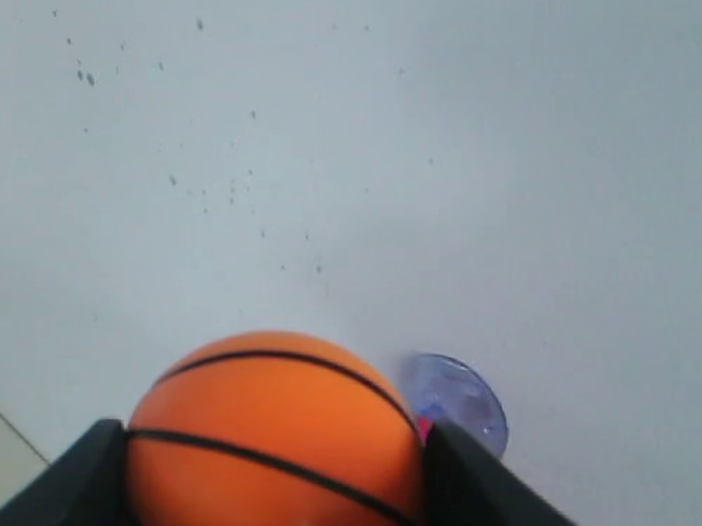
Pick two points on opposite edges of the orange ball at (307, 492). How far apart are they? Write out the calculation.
True size ≈ 4.4 cm
Opposite edges: (127, 492), (421, 492)
Apparent size = 421 - 127 = 294 px
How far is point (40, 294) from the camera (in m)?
0.473
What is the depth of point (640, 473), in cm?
19.1
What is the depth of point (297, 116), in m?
0.240
